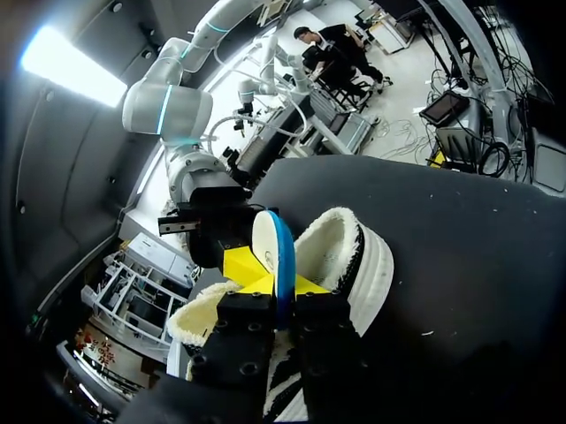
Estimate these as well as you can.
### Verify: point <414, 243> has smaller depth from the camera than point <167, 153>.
yes

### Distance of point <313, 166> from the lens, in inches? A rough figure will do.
14 inches

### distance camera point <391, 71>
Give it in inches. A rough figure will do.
74 inches

